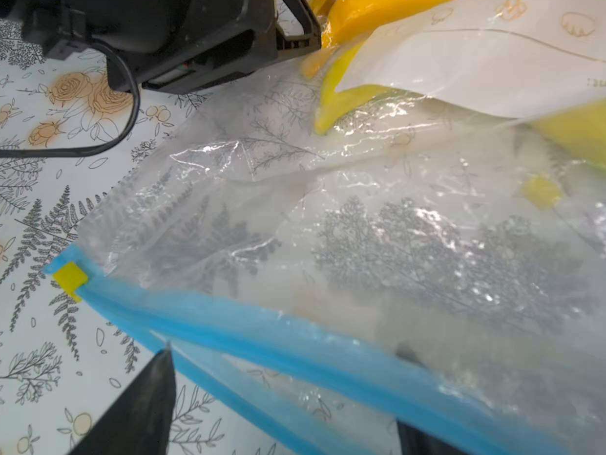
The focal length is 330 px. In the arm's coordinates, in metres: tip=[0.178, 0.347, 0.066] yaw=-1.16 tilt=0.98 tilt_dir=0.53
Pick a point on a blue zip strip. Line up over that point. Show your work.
Blue zip strip: pixel (438, 410)
Spot straight below the gripper: (301, 369)
Error right in the image: about 0.037 m
Error up in the image: about -0.007 m
Image right, in the arm's axes = (cos(yaw), sin(yaw)) = (cos(-1.16), sin(-1.16)) = (0.399, -0.917)
Image up, in the arm's axes = (-sin(yaw), cos(yaw)) = (0.917, 0.399)
Move = error right * image right + error up * image up = 0.037 * (0.399, -0.917) + (-0.007) * (0.917, 0.399) = (0.008, -0.037) m
Goal = tip + move = (0.178, 0.347) + (0.008, -0.037) = (0.186, 0.310) m
Distance to move = sqrt(0.008^2 + (-0.037)^2) = 0.038 m
Already lined up (within 0.02 m)? 0.038 >= 0.02, so no
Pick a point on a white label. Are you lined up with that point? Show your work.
White label: pixel (533, 49)
Spot straight below the gripper: (301, 369)
Error right in the image: about 0.101 m
Error up in the image: about 0.105 m
Image right, in the arm's axes = (cos(yaw), sin(yaw)) = (cos(-1.16), sin(-1.16)) = (0.399, -0.917)
Image up, in the arm's axes = (-sin(yaw), cos(yaw)) = (0.917, 0.399)
Move = error right * image right + error up * image up = 0.101 * (0.399, -0.917) + 0.105 * (0.917, 0.399) = (0.137, -0.051) m
Goal = tip + move = (0.178, 0.347) + (0.137, -0.051) = (0.315, 0.296) m
Distance to move = sqrt(0.137^2 + (-0.051)^2) = 0.146 m
Lined up (within 0.02 m)? 0.146 >= 0.02, so no
